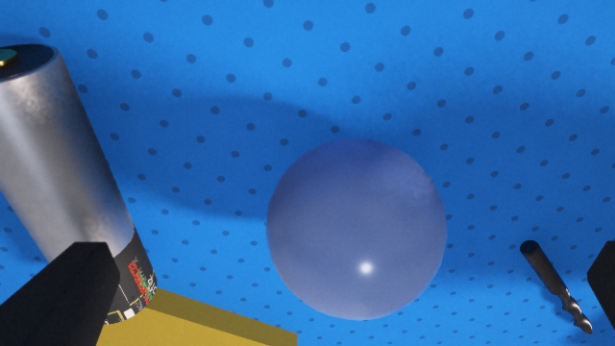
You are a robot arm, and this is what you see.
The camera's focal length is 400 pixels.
<question>does the battery at x=64, y=172 sit further than 3.5 cm away from the lens
True or false?</question>
<answer>true</answer>
<question>So how far is the ball at x=356, y=229 from the battery at x=64, y=172?</question>
<answer>5.9 cm</answer>
<question>Tell me if the ball at x=356, y=229 is nearer to the camera than 11 cm. True or false?</question>
<answer>true</answer>
<question>Give the depth of the spot at x=521, y=122 relative to the camera.</question>
<answer>9.8 cm</answer>
<question>I need to know which of the spot at x=589, y=125 and the spot at x=152, y=255 is farther from the camera.</question>
<answer>the spot at x=152, y=255</answer>
<question>How much more depth does the spot at x=444, y=339 have than the spot at x=190, y=207?</question>
<answer>4.9 cm</answer>
